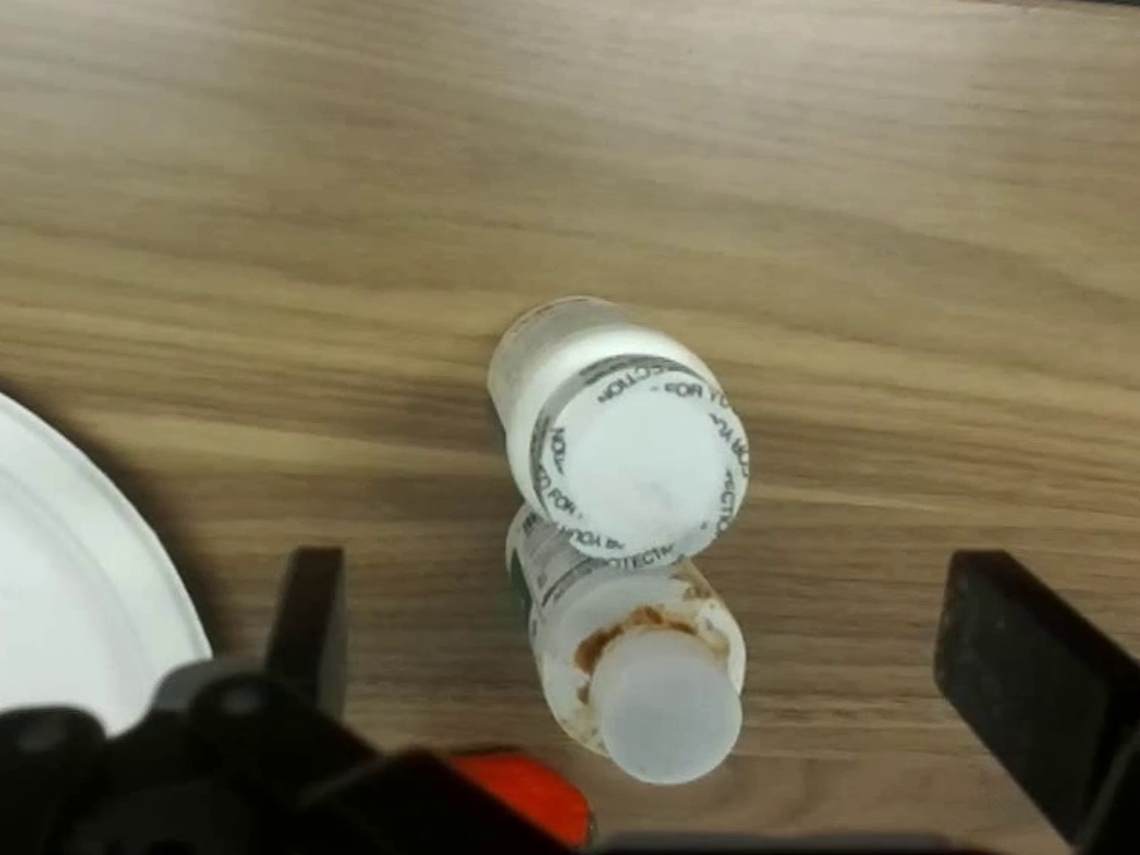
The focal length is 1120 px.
the small cap at (x=665, y=703) physical width: 1.0 in
range to the small cap at (x=665, y=703): 8.1 in
